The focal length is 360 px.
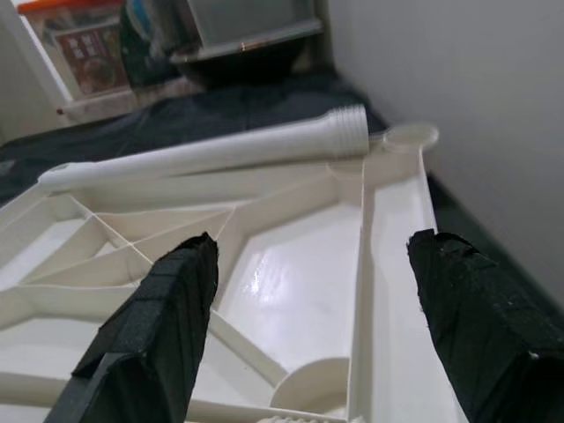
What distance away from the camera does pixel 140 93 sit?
3.845ft

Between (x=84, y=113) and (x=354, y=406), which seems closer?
(x=354, y=406)

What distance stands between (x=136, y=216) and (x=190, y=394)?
314 millimetres

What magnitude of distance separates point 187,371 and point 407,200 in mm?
266

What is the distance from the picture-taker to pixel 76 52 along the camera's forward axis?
1.120m

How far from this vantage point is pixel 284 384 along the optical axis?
178mm

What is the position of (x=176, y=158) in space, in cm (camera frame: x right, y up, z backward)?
(-11.8, 6.0, -40.6)

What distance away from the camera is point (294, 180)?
36.9cm

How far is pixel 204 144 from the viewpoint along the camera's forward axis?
0.400 meters

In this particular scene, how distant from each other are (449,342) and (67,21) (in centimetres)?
134.9

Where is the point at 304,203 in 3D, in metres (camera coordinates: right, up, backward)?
(0.022, 0.008, -0.341)

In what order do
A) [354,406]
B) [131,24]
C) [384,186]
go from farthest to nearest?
[131,24] > [384,186] > [354,406]

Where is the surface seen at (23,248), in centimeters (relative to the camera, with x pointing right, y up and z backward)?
(-30.5, -4.3, -42.6)

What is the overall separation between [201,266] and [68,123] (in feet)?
4.377

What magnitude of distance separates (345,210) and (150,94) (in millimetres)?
1042

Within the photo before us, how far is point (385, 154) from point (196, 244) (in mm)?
288

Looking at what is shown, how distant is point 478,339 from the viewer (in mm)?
72

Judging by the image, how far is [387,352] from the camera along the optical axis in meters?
0.192

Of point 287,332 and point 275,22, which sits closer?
point 287,332

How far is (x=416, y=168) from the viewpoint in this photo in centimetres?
33.7

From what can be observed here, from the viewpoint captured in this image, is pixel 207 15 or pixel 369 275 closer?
pixel 369 275

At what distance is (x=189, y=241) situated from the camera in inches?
3.76

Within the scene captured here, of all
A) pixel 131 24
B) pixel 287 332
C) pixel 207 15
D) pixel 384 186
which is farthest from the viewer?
pixel 131 24
